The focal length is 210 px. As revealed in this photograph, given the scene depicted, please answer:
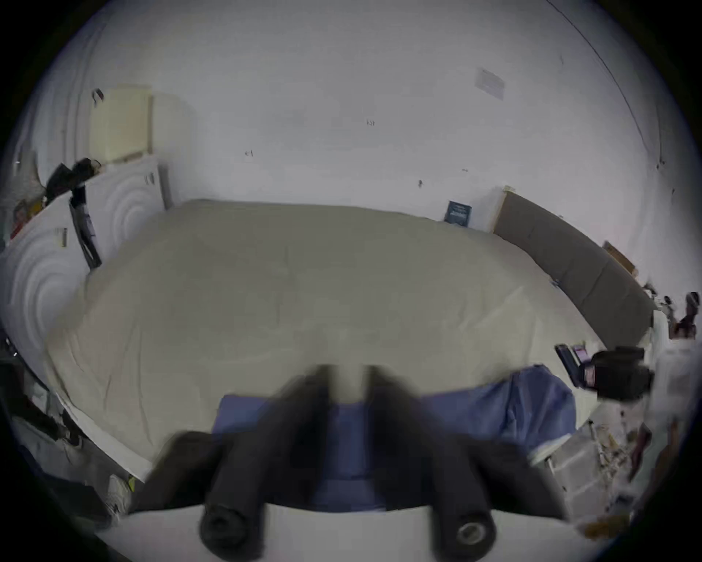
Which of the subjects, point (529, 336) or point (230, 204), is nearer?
point (529, 336)

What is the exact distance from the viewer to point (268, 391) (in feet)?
0.906

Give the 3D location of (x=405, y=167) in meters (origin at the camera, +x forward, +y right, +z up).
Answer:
(1.017, 0.300, 0.637)

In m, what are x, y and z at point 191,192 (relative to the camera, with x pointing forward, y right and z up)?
(0.984, -1.020, 0.572)

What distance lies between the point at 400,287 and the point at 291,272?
0.285m

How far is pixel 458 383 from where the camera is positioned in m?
0.323

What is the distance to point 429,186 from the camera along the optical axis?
42.67 inches

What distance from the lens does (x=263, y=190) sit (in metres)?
1.041

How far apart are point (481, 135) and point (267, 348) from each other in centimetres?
145.9

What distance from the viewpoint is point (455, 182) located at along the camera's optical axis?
1066 millimetres

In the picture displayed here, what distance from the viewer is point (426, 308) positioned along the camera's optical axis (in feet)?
1.572

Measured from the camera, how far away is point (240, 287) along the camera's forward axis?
1.454 ft

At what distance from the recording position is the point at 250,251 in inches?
22.57

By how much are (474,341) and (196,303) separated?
635mm

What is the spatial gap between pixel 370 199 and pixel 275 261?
2.538 ft

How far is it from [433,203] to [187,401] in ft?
4.509

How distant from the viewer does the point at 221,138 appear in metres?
0.828

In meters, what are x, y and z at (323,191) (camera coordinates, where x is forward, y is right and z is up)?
(1.075, -0.155, 0.502)

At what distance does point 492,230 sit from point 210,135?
1.855 meters

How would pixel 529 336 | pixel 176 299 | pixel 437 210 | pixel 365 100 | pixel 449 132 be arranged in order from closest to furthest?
pixel 176 299
pixel 529 336
pixel 365 100
pixel 449 132
pixel 437 210

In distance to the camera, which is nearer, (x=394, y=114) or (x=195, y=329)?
(x=195, y=329)

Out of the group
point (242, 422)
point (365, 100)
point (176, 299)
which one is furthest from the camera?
point (365, 100)

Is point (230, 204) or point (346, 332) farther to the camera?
point (230, 204)
